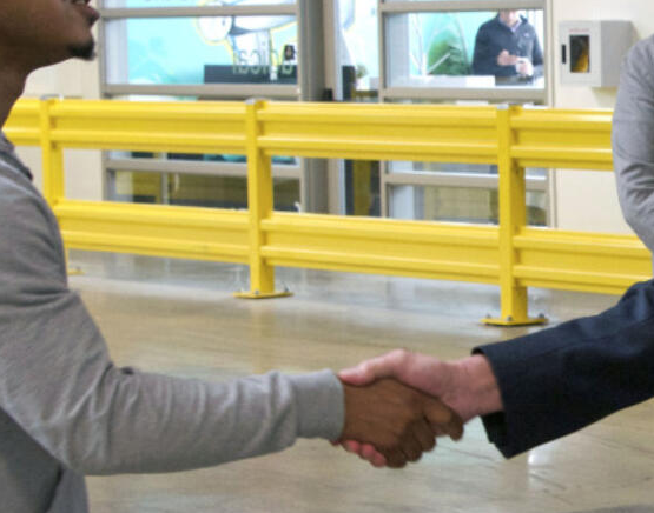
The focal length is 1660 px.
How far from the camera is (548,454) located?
281 inches

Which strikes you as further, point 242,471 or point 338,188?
point 338,188

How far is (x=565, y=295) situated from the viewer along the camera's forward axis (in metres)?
11.3

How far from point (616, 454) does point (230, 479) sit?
1639mm

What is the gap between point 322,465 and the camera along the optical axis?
23.1ft

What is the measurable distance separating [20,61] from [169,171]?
12642 millimetres

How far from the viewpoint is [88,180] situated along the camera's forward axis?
51.9 ft

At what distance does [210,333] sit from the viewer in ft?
32.5

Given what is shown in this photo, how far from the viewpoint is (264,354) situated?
29.9 ft

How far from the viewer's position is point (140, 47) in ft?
50.6

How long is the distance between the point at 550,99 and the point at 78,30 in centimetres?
992

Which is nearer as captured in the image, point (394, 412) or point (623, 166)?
point (394, 412)

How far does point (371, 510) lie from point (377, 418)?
379 centimetres

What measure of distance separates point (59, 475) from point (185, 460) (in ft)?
0.67

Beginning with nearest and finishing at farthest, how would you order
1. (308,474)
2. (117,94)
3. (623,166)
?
(623,166) < (308,474) < (117,94)

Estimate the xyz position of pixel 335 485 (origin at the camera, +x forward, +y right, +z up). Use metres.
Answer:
(6.72, 0.04, -0.91)

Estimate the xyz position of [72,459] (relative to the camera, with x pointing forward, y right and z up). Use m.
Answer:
(2.13, -0.32, -0.25)

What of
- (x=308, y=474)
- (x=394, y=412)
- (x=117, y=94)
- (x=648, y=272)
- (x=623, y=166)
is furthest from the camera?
(x=117, y=94)

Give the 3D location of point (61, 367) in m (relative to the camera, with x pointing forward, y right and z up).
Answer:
(2.10, -0.33, -0.14)

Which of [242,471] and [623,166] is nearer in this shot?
[623,166]

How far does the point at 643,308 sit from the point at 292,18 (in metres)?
11.5

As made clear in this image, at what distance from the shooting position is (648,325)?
2698 mm

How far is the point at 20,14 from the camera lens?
97.2 inches
